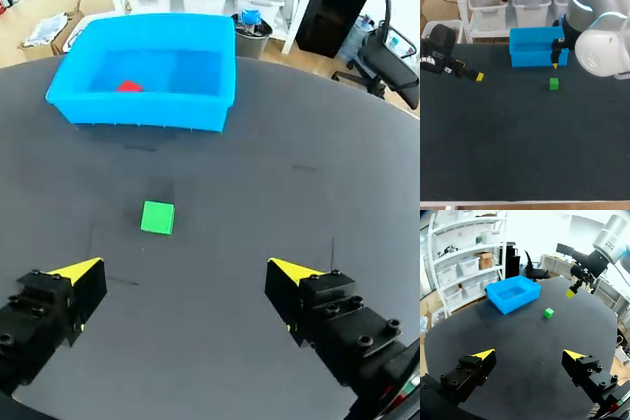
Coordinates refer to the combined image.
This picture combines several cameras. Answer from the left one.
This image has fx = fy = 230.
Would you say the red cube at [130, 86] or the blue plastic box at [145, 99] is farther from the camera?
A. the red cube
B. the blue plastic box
A.

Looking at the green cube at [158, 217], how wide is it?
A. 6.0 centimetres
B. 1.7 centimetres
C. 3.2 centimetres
C.

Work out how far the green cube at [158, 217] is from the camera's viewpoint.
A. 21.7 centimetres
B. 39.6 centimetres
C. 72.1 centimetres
A.

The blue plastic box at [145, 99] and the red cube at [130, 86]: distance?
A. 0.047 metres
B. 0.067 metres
B.

